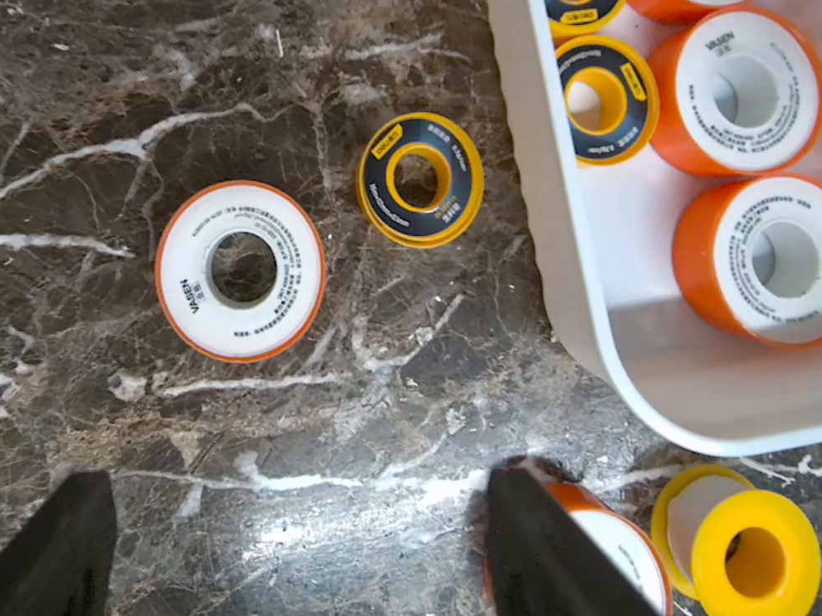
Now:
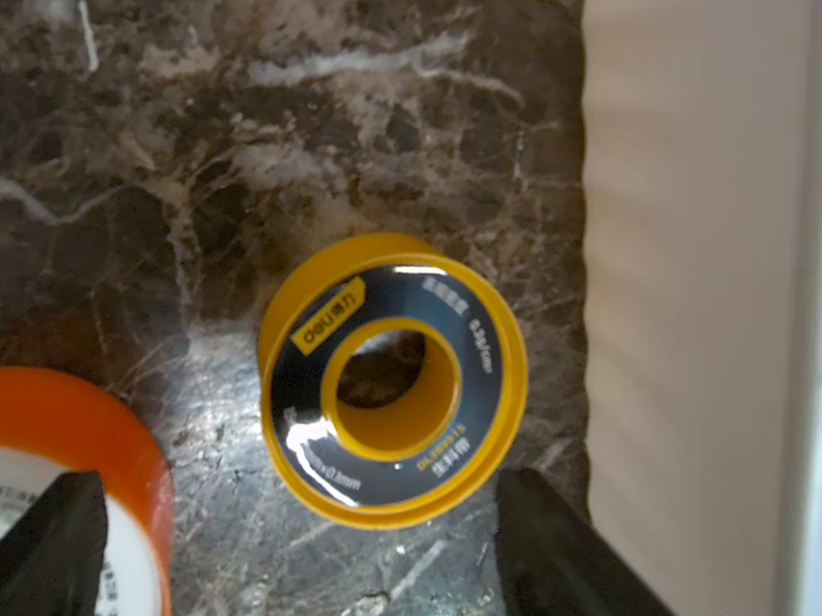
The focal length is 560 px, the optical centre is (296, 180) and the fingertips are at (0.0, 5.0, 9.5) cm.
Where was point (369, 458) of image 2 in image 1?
[412, 211]
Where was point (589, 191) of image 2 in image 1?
[505, 99]
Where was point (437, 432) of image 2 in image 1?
[444, 199]
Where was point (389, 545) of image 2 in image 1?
[431, 294]
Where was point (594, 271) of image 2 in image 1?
[514, 131]
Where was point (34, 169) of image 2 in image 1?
[256, 98]
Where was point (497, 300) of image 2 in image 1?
[463, 136]
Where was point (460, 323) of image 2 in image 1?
[447, 146]
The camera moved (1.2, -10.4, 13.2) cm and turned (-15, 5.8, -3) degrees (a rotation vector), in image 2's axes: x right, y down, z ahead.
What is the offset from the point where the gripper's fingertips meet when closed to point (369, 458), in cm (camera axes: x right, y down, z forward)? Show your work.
Same point in image 1: (412, 211)
Lens distortion: small
Without the rotation = (412, 211) rotated by (15, -5.8, 3) degrees = (357, 68)
Parallax in y = 68 - 458 = -390 px
Pixels from centre = 68 - 180 = -112 px
Depth = (focal length · move down - pixels from centre · move ahead) / parallax = (560 · (-10.4) - (-112) · 13.2) / (-390) = (-5824 - (-1478.4)) / (-390) = -4345.6 / (-390) = 11.1 cm
Right of the camera ≈ 1.5 cm
Down from the camera ≈ 5.2 cm
From the fingertips = (right, down, depth) - fingertips = (1.5, 5.2, 11.1) - (0.0, 5.0, 9.5) = (1.5, 0.2, 1.6) cm
Would closing now pinch that exact spot? maybe
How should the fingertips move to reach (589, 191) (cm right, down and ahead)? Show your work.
Same point in image 1: (505, 99)
Lens distortion: small
Without the rotation = (505, 99) rotated by (15, -5.8, 3) degrees = (463, -44)
Parallax in y = -44 - 191 = -235 px
Pixels from centre = -44 - 180 = -224 px
Depth = (focal length · move down - pixels from centre · move ahead) / parallax = (560 · (-10.4) - (-224) · 13.2) / (-235) = (-5824 - (-2956.8)) / (-235) = -2867.2 / (-235) = 12.2 cm
Right of the camera = (x - centre x) · depth / focal length = (589 - 296) · 12.2 / 560 = 6.4 cm
Down from the camera = (y - centre y) · depth / focal length = (191 - 180) · 12.2 / 560 = 0.2 cm
From the fingertips = (right, down, depth) - fingertips = (6.4, 0.2, 12.2) - (0.0, 5.0, 9.5) = (6.4, -4.8, 2.7) cm
Would closing now pinch that exact spot? no
